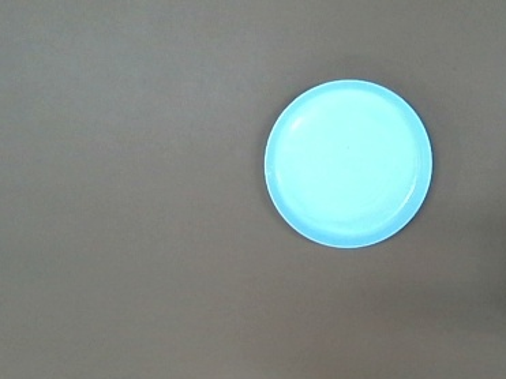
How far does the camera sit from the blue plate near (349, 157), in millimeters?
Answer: 596 mm
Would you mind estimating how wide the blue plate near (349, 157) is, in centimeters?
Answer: 18.5 cm
